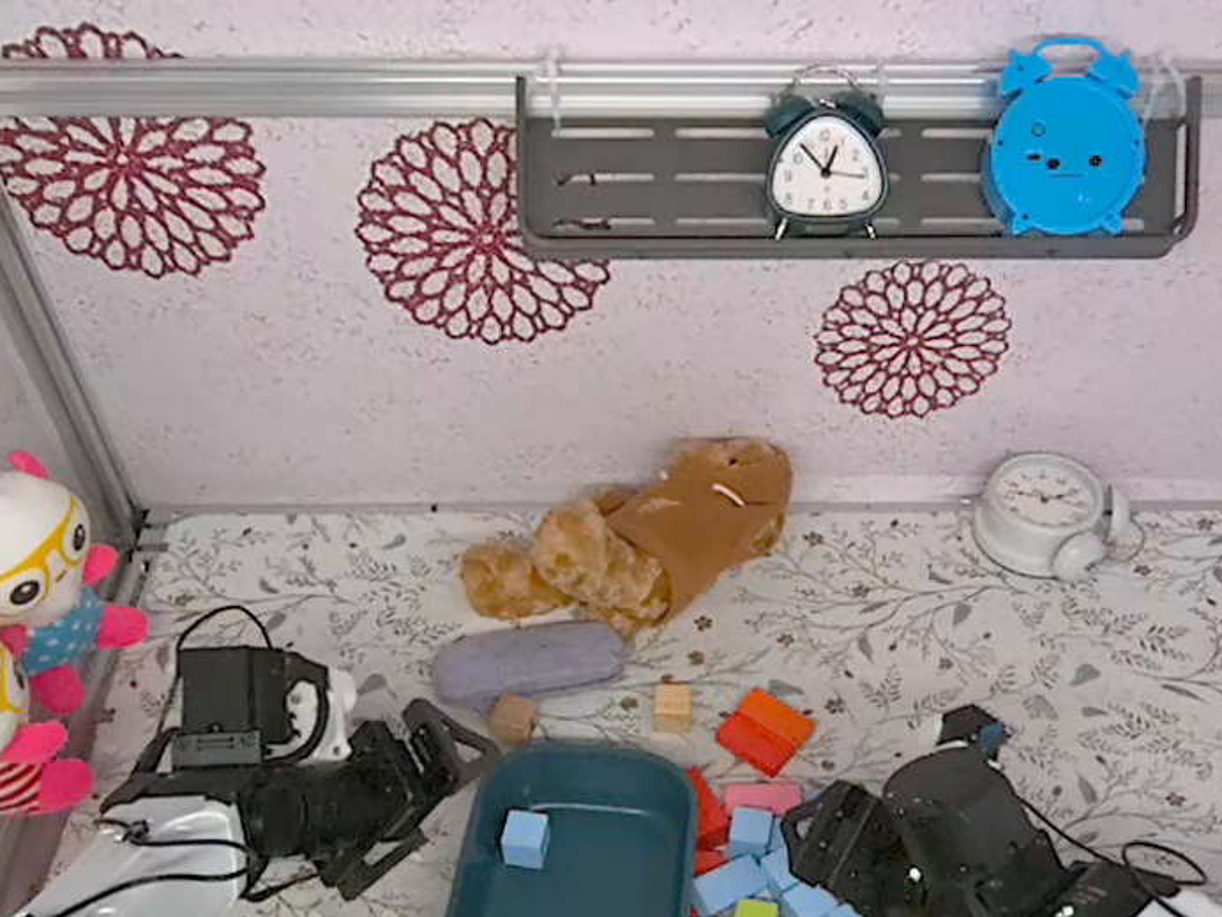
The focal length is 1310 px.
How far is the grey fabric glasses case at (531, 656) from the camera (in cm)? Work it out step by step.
Physical size ≈ 16.7 cm
Edges: (433, 669), (629, 643)
Size in pixels = √((629 - 433)² + (669 - 643)²) = 198 px
Distance = focal length × physical size / size in pixels = 1310 × 16.7 / 198 = 110.5 cm
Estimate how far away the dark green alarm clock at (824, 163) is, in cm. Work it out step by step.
Physical size ≈ 9.1 cm
Edges: (824, 96), (824, 230)
Size in pixels = 230 - 96 = 134 px
Distance = focal length × physical size / size in pixels = 1310 × 9.1 / 134 = 89.0 cm
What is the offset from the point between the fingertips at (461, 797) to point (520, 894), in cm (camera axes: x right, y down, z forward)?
3.3, 8.0, 6.1
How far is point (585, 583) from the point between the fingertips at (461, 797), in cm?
19.9
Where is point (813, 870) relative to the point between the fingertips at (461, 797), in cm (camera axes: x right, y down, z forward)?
23.6, 3.0, -12.0
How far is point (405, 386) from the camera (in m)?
1.17
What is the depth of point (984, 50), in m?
0.94
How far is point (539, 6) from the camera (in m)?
0.92
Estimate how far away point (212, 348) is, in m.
1.14
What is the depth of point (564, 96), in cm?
94.7
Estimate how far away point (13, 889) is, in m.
1.03
